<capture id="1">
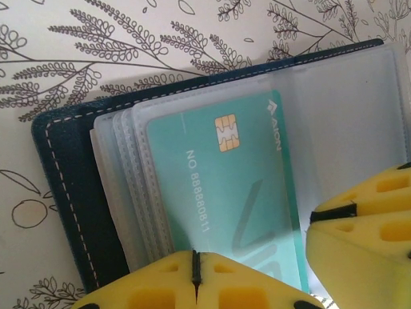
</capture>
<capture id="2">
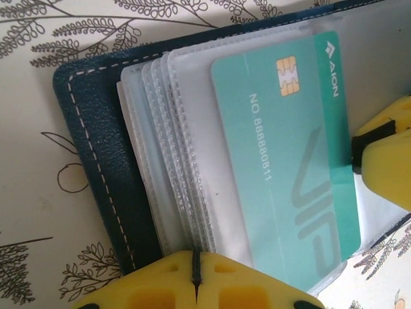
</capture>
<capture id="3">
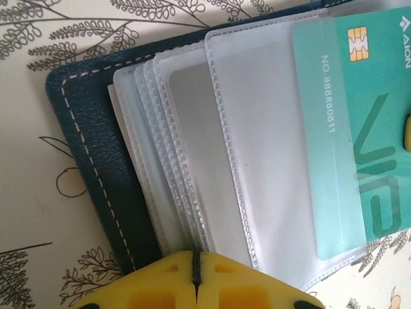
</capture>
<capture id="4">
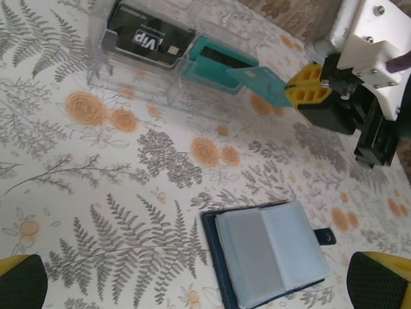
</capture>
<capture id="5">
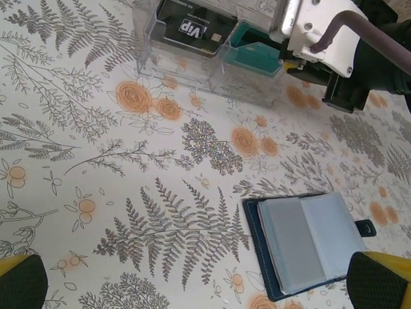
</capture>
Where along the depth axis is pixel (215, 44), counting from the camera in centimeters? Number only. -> 35.8
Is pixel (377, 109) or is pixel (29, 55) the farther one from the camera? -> pixel (377, 109)
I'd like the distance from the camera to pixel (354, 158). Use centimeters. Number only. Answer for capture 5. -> 52.4
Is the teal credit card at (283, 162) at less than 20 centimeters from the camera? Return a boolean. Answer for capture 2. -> True
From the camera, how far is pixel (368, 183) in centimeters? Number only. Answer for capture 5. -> 51.3
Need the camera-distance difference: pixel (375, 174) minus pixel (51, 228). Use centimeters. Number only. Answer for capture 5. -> 31.4
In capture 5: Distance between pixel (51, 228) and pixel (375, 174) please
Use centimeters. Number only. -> 51.1
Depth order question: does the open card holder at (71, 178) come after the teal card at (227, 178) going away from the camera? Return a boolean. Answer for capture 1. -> False
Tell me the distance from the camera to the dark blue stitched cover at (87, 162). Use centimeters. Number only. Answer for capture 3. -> 7.7
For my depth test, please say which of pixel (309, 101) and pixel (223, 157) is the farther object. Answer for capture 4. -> pixel (223, 157)
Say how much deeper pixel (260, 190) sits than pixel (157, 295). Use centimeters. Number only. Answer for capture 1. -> 4.0
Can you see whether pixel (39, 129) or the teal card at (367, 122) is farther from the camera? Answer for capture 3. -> teal card at (367, 122)
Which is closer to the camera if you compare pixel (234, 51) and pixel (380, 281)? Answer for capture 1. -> pixel (380, 281)
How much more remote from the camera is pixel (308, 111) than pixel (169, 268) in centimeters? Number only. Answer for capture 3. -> 2.4
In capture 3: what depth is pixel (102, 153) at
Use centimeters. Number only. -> 7.8
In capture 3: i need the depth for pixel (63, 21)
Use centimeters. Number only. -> 7.4
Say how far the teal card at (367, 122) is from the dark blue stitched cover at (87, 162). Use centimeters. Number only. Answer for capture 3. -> 9.8
